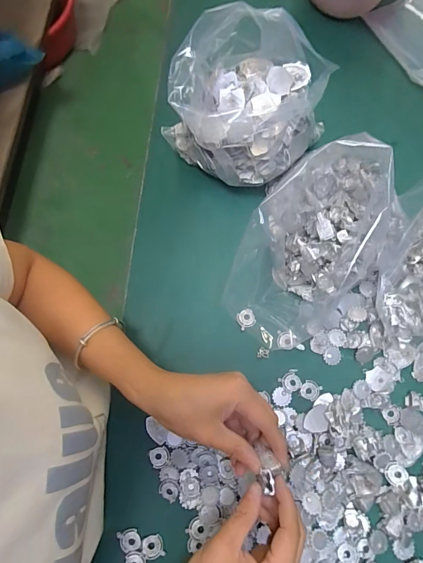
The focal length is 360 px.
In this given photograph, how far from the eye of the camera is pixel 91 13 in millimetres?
1466

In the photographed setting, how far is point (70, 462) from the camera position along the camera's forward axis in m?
0.23

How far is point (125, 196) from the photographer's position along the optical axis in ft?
4.04

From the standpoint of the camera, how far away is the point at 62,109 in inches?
52.99

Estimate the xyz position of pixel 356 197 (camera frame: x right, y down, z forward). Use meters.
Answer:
(0.153, -0.088, 0.405)

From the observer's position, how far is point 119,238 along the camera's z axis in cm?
117.8

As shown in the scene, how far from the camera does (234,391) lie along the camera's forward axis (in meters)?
0.28

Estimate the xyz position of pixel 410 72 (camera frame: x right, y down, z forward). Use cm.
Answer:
(26.8, -28.3, 53.0)

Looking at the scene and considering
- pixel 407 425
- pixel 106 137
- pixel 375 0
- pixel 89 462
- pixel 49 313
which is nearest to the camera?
pixel 89 462

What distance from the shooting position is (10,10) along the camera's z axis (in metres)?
1.14

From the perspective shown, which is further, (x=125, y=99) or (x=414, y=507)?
(x=125, y=99)

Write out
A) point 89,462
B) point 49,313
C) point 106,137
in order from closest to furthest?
point 89,462 < point 49,313 < point 106,137

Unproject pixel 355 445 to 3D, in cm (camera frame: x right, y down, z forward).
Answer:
(15.1, 17.6, 38.3)

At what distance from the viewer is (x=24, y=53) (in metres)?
1.04

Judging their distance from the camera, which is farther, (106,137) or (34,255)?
(106,137)

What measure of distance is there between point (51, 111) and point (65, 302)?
1253mm

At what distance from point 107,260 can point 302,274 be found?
0.90 meters

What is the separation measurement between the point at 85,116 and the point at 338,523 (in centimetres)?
143.3

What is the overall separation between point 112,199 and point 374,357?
1.03 meters

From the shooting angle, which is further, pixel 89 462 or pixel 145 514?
pixel 145 514

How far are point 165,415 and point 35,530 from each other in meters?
0.11

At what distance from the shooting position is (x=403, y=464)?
1.248ft

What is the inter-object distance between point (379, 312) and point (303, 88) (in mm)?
257
